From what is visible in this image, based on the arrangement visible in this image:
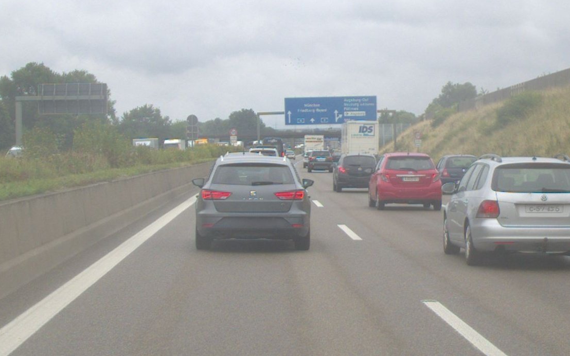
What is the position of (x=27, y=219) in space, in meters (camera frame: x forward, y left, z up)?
(19.28, 2.83, -0.46)

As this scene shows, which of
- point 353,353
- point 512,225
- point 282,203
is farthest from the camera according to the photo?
point 282,203

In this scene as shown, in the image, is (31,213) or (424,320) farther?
(31,213)

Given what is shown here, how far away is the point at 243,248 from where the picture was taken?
26452mm

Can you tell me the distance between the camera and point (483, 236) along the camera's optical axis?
23665 millimetres

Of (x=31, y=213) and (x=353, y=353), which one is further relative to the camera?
(x=31, y=213)

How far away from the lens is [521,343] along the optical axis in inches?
553

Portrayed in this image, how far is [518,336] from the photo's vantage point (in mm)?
14635

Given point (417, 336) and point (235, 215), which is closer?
point (417, 336)

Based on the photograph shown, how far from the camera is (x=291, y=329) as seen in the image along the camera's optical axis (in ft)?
49.5

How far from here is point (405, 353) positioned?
13.5 metres

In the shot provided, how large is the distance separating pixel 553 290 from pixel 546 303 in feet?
5.14

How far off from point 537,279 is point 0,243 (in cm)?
692

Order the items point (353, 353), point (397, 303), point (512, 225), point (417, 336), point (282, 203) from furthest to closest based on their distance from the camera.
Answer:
point (282, 203), point (512, 225), point (397, 303), point (417, 336), point (353, 353)

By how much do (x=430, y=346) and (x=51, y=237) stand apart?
8.52 m

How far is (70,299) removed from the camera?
1774cm

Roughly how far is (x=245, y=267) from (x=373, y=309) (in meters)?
5.99

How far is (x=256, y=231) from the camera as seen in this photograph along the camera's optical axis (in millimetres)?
24366

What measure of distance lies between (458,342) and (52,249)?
26.6 ft

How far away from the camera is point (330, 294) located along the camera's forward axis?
61.1ft

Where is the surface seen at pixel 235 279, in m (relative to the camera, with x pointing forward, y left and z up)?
(20.59, 0.57, -1.17)

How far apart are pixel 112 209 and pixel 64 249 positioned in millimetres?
7618

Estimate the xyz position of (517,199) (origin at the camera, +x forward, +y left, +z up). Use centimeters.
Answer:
(2159, -285, -26)
